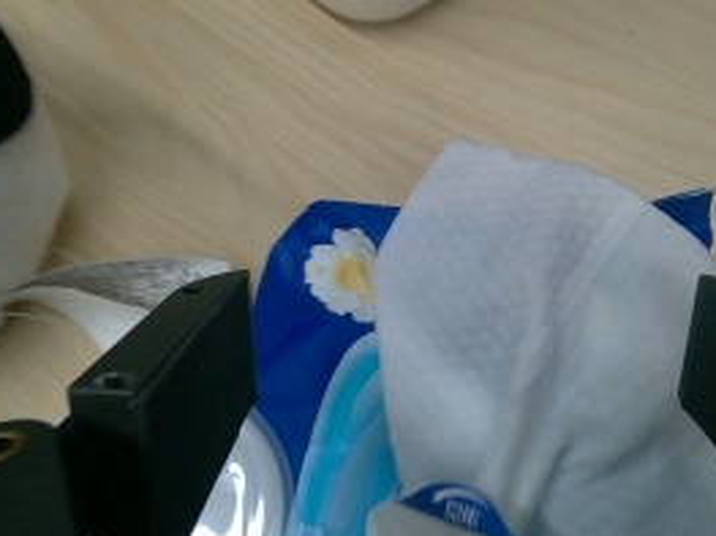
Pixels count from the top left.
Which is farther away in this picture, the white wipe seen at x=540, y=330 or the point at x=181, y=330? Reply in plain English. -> In terms of distance to the camera, between the white wipe seen at x=540, y=330 and the point at x=181, y=330 the larger belongs to the white wipe seen at x=540, y=330.
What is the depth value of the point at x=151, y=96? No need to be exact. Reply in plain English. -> The depth of the point at x=151, y=96 is 25 centimeters.
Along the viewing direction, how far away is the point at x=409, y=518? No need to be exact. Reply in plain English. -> Seen from the camera, the point at x=409, y=518 lies at a depth of 10 centimeters.
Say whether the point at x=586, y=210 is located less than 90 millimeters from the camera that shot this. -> No
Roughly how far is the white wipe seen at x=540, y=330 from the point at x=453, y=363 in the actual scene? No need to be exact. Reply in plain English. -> The estimated distance from the point at x=453, y=363 to the white wipe seen at x=540, y=330 is 2 centimeters.
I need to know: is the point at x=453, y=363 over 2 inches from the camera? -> Yes
